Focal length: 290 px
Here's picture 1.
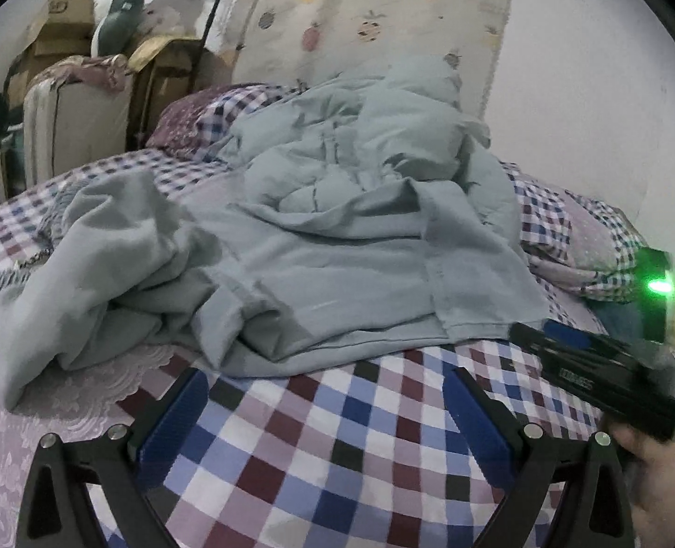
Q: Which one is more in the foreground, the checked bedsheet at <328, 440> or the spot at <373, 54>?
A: checked bedsheet at <328, 440>
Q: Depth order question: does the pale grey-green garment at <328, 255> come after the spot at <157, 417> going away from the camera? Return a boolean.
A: true
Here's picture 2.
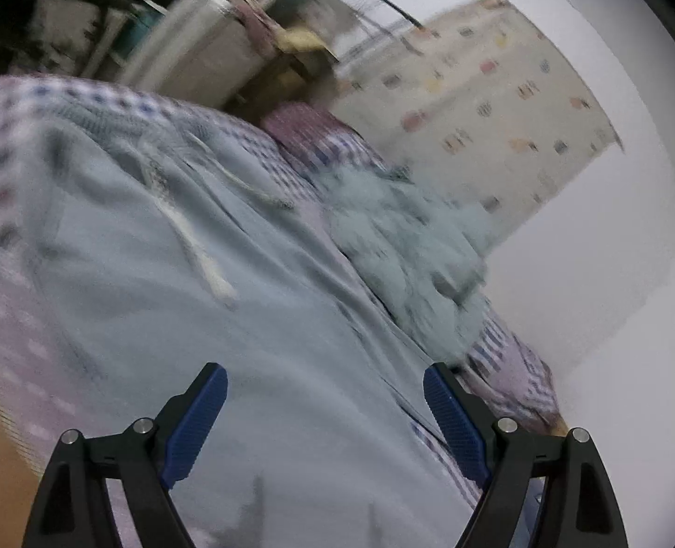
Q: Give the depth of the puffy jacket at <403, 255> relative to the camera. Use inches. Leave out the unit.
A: 30.3
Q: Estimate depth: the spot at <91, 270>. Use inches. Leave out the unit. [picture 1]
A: 5.2
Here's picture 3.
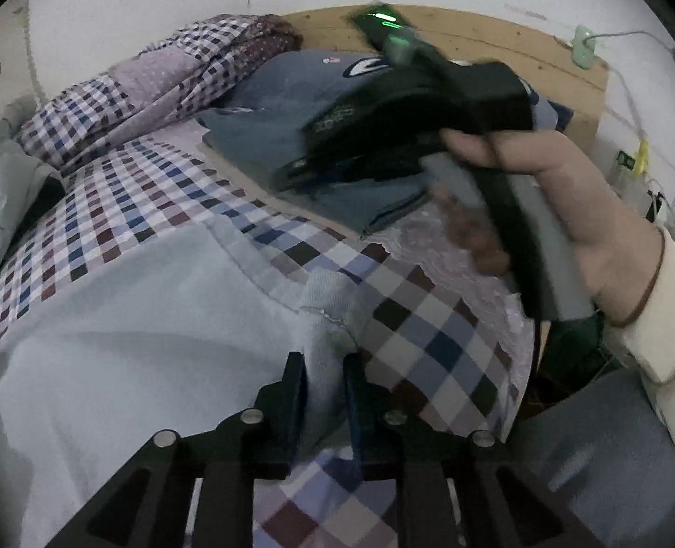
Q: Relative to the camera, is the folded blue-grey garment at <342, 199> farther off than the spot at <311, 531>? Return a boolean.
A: true
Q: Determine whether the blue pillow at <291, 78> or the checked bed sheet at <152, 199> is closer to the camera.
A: checked bed sheet
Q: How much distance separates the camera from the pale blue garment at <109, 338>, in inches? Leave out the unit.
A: 6.3
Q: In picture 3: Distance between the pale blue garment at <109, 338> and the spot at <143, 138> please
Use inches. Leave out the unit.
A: 28.1
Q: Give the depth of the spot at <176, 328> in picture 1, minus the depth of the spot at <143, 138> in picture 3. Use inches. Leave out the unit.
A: -15.5
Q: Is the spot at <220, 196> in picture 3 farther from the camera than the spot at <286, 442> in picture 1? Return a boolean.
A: true
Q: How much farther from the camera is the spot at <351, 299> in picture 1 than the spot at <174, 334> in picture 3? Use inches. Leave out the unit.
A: 5.7
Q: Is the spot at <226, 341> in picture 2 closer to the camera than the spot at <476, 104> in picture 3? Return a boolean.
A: false
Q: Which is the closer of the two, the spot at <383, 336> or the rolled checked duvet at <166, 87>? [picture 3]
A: spot at <383, 336>
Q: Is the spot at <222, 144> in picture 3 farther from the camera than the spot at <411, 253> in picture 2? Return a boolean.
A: false
